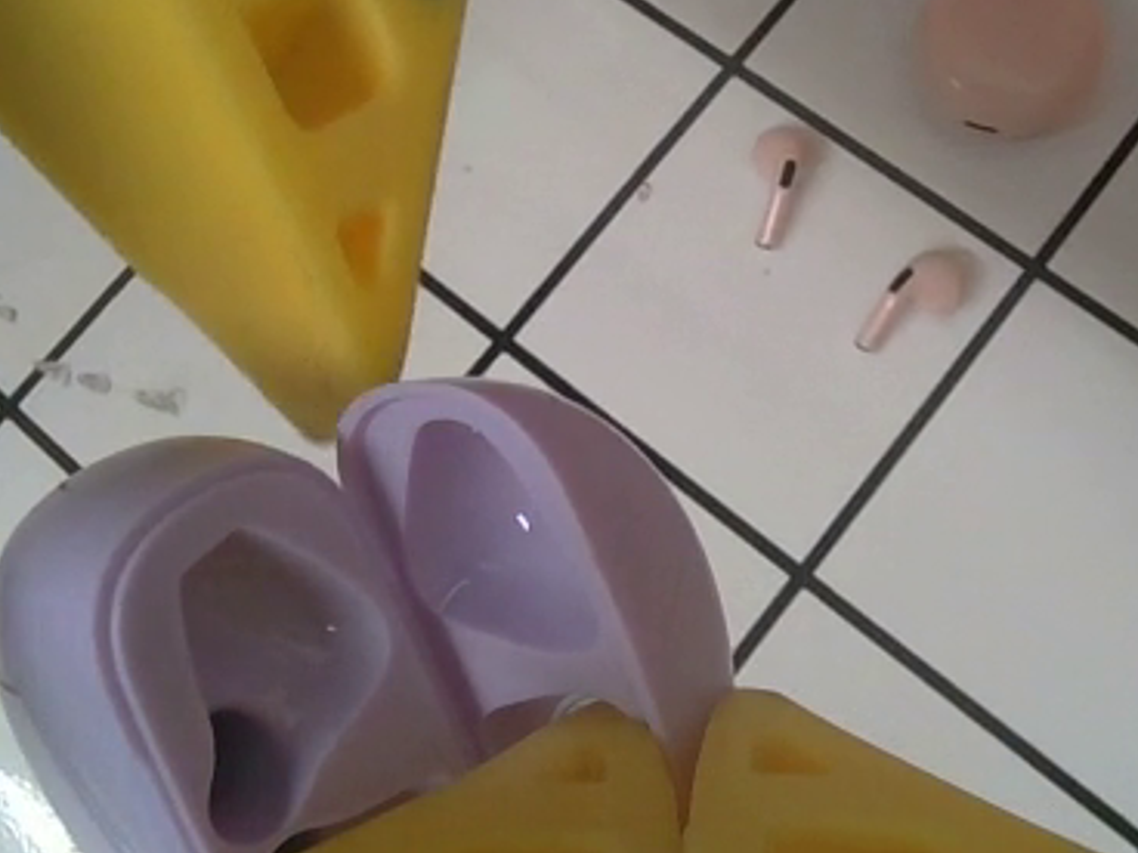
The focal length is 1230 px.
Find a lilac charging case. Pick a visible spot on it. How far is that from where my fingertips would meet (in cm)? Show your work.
Where the fingertips would meet: at (684, 772), depth ~ 9.3 cm
Lilac charging case: at (248, 650), depth ~ 8.1 cm
Forward = object depth - fingertip depth = 8.1 - 9.3 = -1.2 cm
Right of the fingertips ~ -2.9 cm
Down from the fingertips ~ -1.2 cm
Distance = sqrt(forward**2 + right**2 + down**2) = sqrt((-1.2)**2 + (-2.9)**2 + (-1.2)**2) = 3.4 cm
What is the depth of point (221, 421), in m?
0.330
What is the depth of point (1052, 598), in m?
0.294
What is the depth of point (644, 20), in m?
0.350
